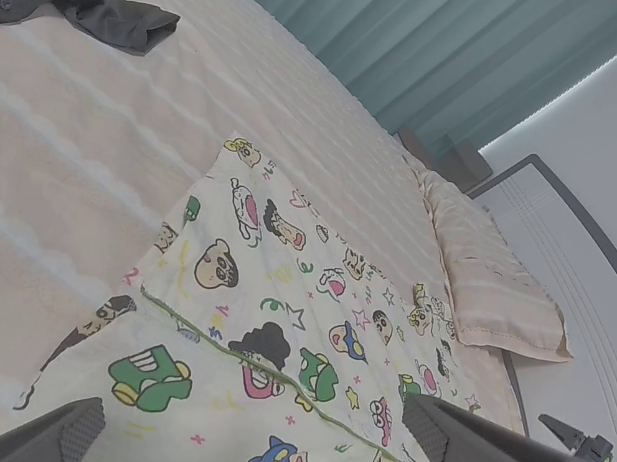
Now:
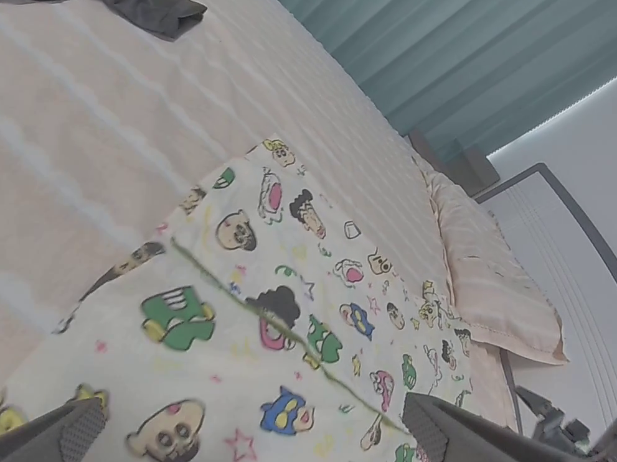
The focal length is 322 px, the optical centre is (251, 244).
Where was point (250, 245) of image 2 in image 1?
[232, 279]
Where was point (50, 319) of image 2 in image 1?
[10, 393]
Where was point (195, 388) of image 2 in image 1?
[174, 452]
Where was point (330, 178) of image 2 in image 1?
[319, 190]
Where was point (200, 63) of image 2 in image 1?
[173, 77]
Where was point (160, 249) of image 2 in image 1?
[128, 303]
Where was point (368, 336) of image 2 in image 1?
[363, 360]
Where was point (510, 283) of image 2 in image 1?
[510, 283]
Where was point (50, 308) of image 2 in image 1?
[9, 380]
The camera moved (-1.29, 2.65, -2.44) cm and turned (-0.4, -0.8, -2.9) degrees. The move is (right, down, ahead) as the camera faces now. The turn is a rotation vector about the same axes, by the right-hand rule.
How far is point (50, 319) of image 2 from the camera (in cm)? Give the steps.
In image 1: (10, 393)
Lens distortion: too large to triangulate
Depth by eye ≈ 15.5 cm
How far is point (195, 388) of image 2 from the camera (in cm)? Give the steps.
In image 1: (174, 452)
Lens distortion: too large to triangulate
Depth by eye ≈ 18.7 cm
